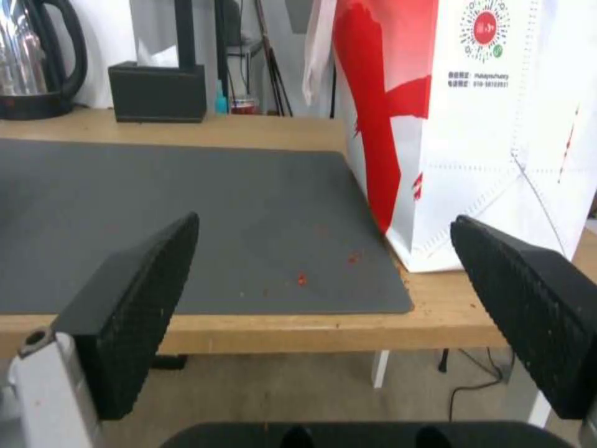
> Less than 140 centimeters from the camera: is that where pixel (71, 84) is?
Yes.
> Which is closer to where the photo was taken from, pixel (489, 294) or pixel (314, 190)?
Pixel (489, 294).
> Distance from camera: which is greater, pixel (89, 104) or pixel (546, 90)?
Pixel (89, 104).
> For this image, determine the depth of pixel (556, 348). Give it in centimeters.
7.5 centimeters.
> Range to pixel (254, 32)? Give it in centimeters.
241.4 centimeters.
